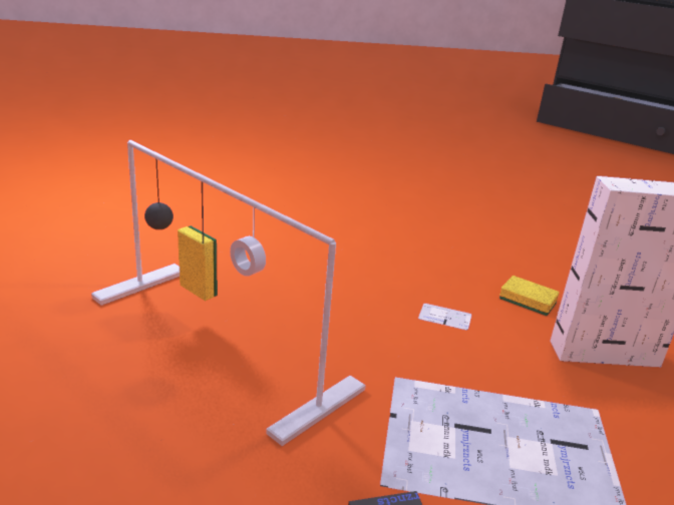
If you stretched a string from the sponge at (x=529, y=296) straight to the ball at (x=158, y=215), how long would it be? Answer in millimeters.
649 mm
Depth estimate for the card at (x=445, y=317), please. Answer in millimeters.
1098 mm
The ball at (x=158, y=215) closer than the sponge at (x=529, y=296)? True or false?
True
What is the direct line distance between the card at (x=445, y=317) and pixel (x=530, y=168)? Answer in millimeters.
917 mm
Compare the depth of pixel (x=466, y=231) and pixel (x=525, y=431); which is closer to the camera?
Pixel (x=525, y=431)
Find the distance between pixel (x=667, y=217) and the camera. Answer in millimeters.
891 mm
